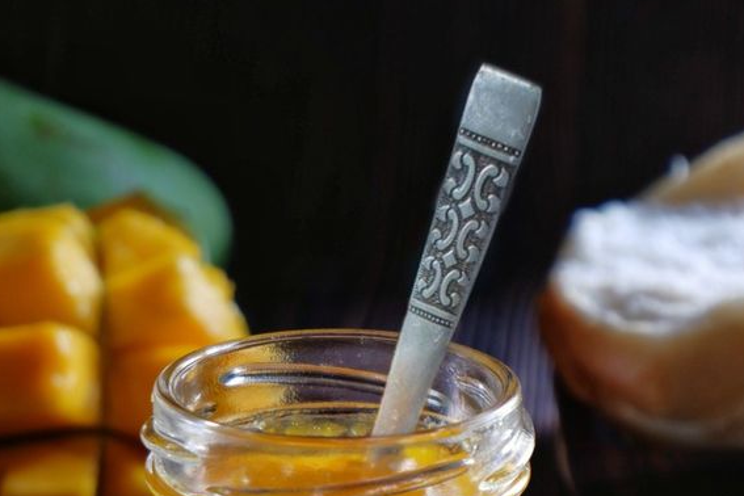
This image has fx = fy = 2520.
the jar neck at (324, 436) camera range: 14.7 inches
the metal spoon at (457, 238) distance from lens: 13.5 inches
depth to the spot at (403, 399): 13.9 inches
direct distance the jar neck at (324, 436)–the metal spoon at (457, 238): 1.7 inches
